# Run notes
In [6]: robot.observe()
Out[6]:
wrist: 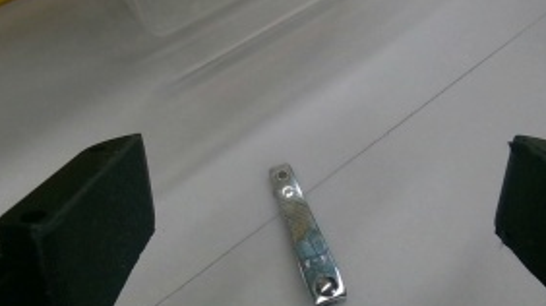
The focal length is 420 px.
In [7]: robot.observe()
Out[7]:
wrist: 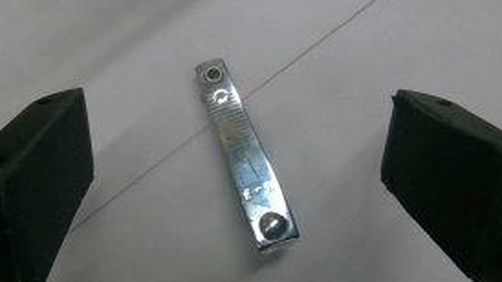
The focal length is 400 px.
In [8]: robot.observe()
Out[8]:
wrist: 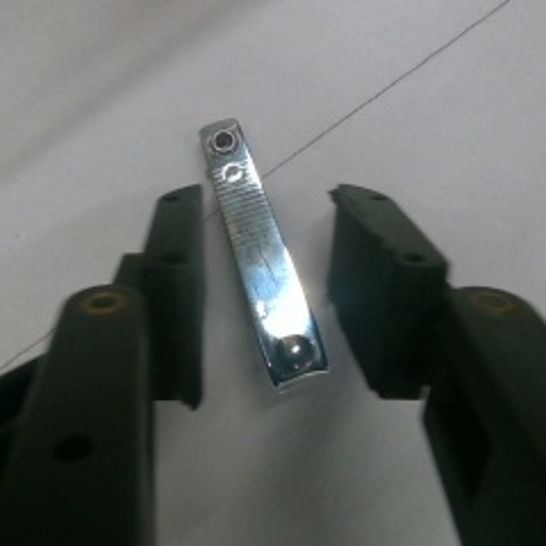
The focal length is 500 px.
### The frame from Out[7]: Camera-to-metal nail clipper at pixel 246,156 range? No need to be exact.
11 centimeters.

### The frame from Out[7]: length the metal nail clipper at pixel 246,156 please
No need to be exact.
6 centimeters.

